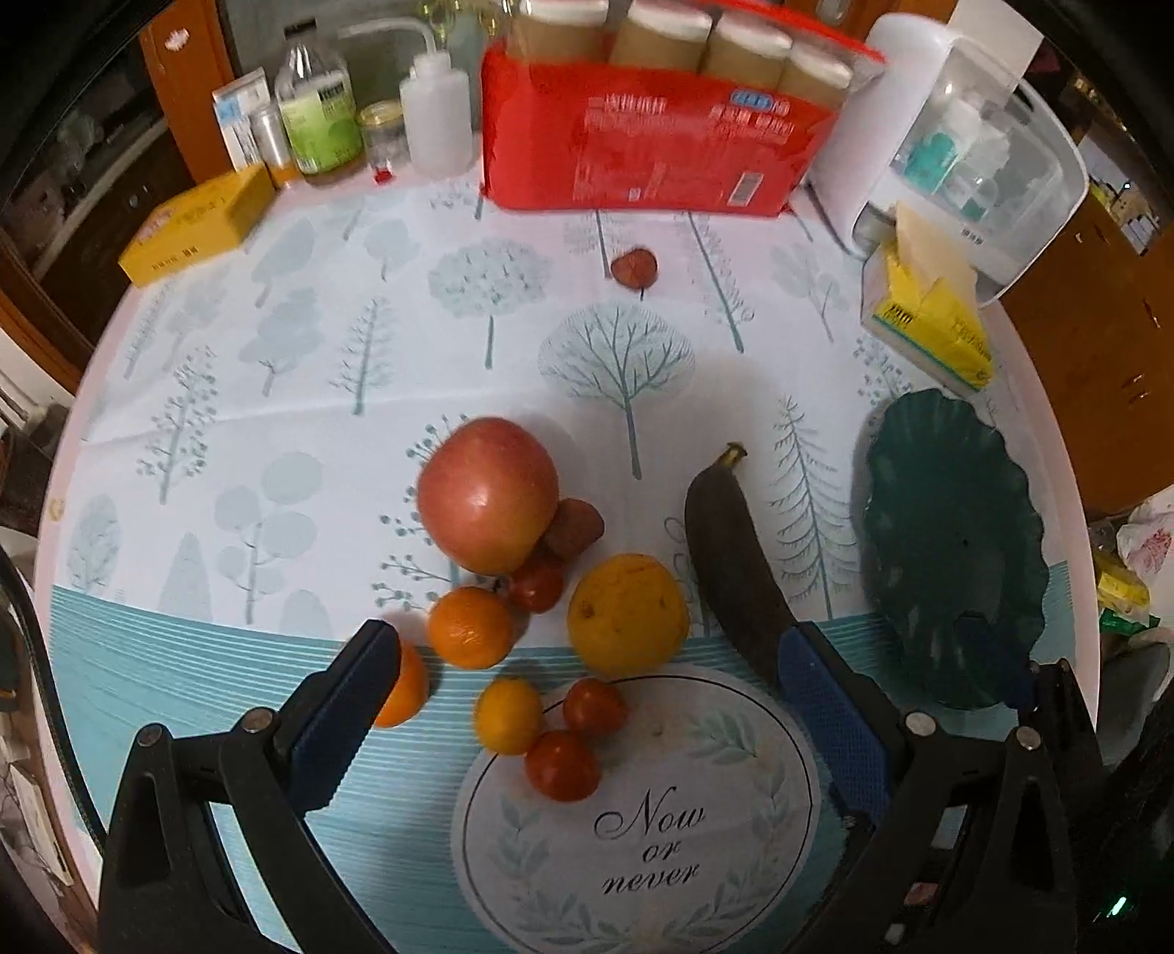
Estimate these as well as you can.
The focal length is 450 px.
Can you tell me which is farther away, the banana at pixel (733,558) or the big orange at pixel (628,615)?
the banana
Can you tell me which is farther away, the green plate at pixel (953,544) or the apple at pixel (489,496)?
the green plate
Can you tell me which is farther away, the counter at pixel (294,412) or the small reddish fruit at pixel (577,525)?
the counter
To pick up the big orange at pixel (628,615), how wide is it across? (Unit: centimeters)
5.2 centimeters
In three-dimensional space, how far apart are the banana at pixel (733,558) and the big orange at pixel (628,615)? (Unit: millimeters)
66 millimeters
